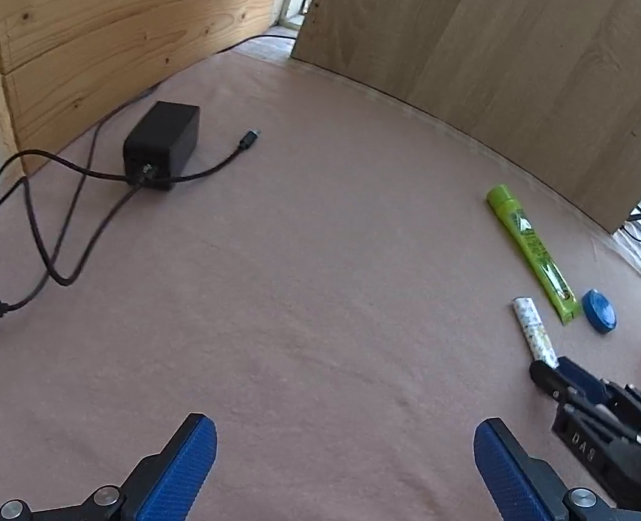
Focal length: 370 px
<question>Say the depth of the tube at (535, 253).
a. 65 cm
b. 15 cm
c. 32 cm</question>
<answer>c</answer>
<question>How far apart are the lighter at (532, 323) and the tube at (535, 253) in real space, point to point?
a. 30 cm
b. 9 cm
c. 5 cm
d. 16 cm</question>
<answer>b</answer>
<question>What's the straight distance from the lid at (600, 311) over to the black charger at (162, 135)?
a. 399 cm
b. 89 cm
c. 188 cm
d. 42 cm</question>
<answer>d</answer>
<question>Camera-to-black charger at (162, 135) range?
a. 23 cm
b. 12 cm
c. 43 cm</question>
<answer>a</answer>
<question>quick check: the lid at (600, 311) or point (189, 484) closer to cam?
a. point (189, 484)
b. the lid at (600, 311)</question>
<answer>a</answer>
